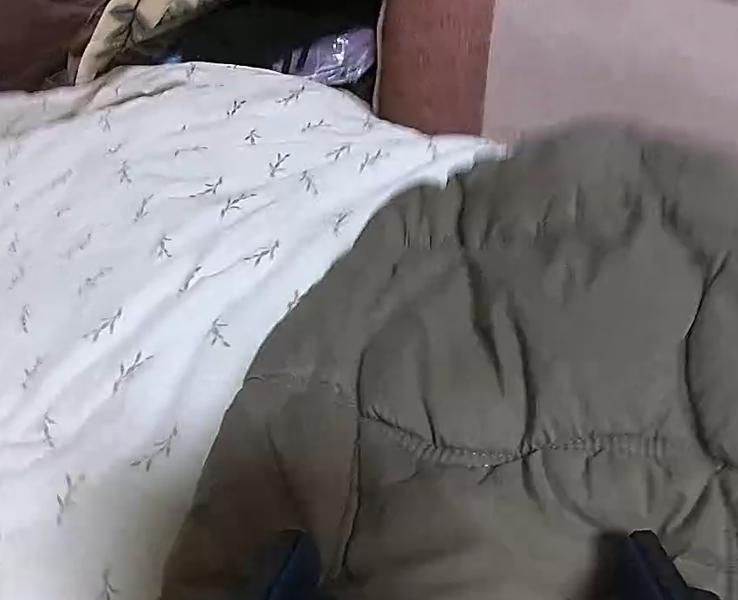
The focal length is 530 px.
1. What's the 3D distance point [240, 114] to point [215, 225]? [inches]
Around 6.0 in
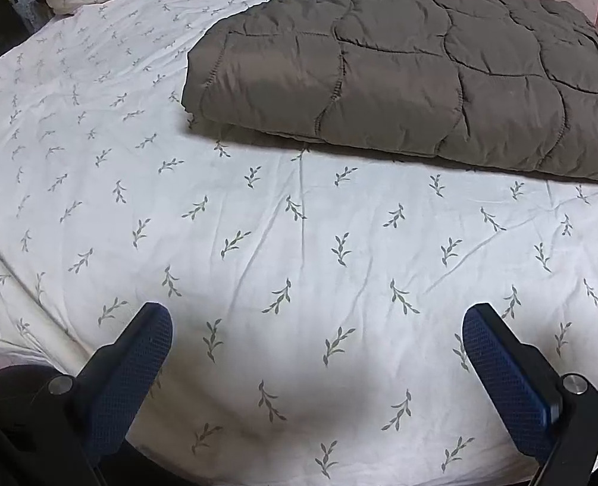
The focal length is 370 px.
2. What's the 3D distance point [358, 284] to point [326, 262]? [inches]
Around 1.1 in
